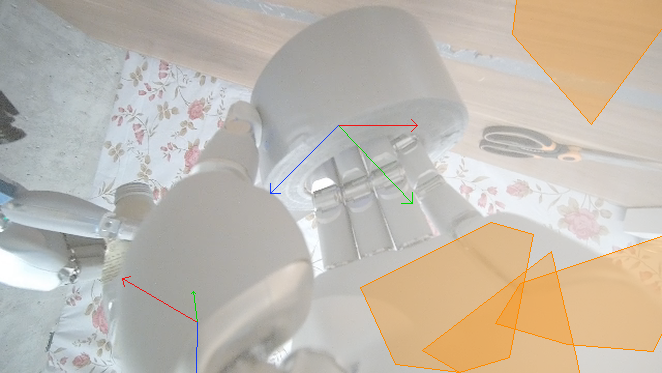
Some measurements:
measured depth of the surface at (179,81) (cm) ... 61.1
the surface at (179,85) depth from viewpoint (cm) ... 61.0
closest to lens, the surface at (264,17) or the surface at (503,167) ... surface at (264,17)
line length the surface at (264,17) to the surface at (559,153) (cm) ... 43.9
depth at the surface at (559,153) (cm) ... 33.2
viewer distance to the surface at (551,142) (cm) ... 32.0
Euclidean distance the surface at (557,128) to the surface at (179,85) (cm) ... 77.4
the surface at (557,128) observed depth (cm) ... 29.3
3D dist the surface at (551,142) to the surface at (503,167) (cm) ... 14.6
